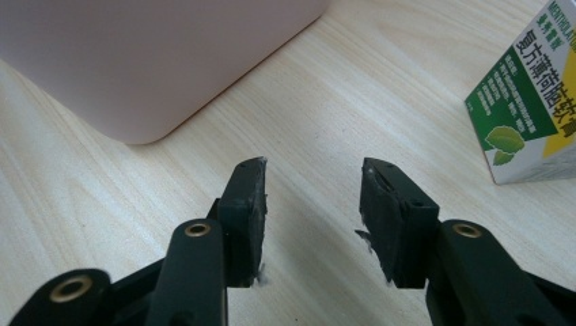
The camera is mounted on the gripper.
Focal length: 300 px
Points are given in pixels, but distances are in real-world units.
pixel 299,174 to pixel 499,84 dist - 9 cm
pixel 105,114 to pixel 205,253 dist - 8 cm
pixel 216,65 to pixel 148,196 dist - 7 cm
